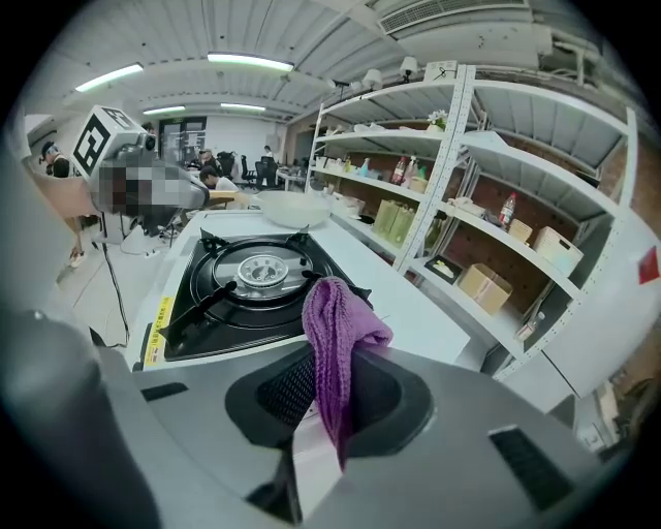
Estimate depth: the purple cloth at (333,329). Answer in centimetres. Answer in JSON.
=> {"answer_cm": 9.3}
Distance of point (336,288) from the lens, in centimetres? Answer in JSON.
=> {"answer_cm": 10.4}
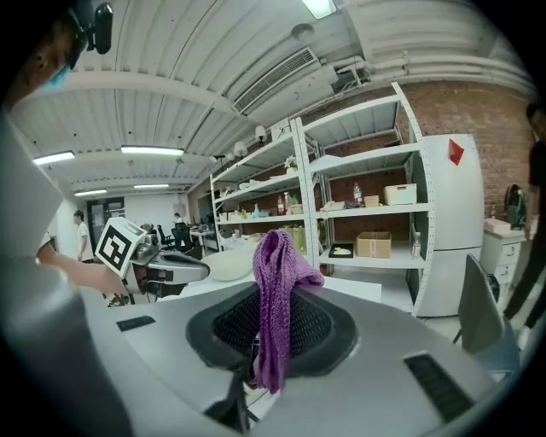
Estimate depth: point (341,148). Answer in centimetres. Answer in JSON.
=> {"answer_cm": 144.4}
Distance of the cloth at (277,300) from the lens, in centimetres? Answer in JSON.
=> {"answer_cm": 8.3}
